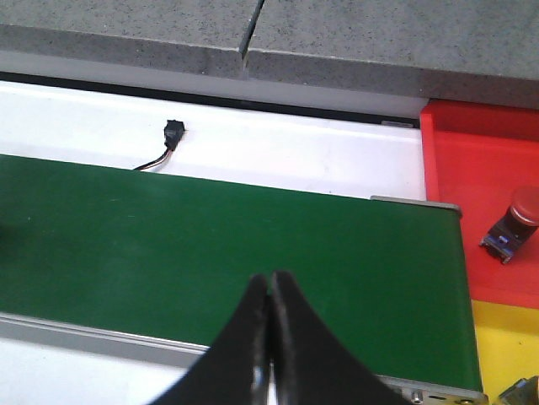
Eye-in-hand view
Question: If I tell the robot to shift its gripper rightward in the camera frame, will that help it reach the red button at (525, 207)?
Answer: Yes.

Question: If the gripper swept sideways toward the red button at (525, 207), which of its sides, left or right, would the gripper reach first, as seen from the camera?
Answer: Left.

